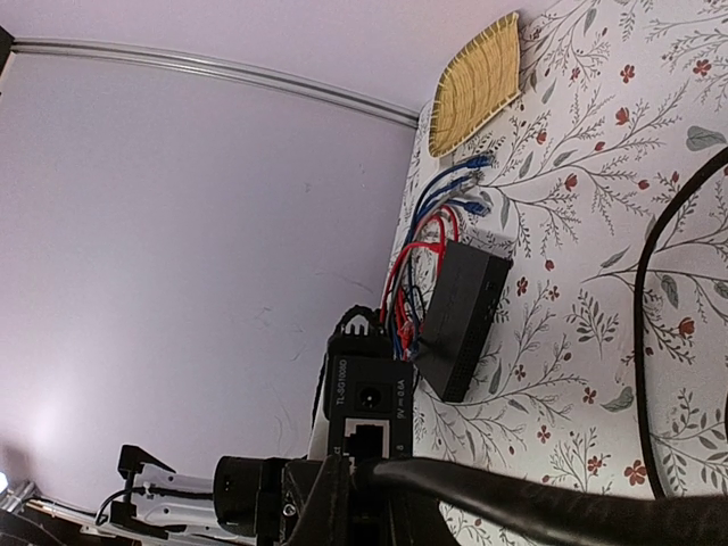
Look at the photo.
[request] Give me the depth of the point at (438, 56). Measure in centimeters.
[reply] Its depth is about 52.8 cm.
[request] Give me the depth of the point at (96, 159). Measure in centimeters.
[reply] Its depth is about 61.1 cm.
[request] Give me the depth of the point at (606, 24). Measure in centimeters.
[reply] Its depth is about 25.6 cm.
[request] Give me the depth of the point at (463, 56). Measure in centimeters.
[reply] Its depth is about 48.8 cm.
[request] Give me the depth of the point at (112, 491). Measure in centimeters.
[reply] Its depth is about 64.4 cm.
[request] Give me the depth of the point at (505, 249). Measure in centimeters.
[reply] Its depth is about 37.6 cm.
